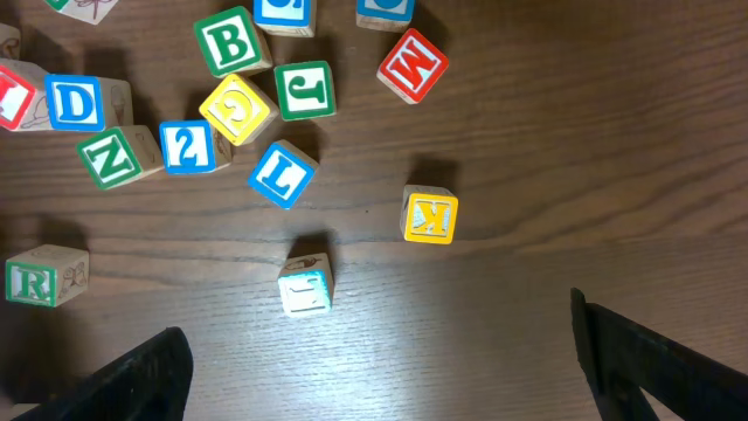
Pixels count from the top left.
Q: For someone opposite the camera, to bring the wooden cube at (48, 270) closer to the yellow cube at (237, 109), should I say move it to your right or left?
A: Left.
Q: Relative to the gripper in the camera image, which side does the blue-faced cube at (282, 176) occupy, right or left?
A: Left.
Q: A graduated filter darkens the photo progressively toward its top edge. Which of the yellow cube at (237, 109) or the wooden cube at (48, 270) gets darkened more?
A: The yellow cube.
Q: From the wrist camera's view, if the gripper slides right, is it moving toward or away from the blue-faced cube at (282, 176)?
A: Away from.
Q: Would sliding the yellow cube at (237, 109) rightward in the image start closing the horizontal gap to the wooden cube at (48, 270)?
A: No.
